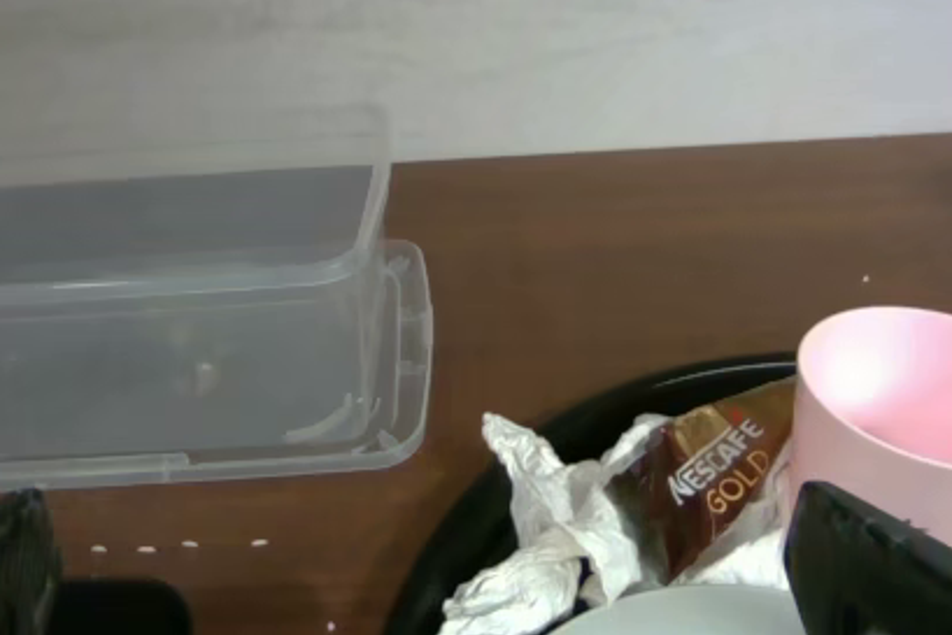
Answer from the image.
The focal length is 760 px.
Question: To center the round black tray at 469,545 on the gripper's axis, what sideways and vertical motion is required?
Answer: right: 1.6 cm, down: 14.7 cm

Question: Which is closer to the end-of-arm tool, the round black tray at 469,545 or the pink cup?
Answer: round black tray

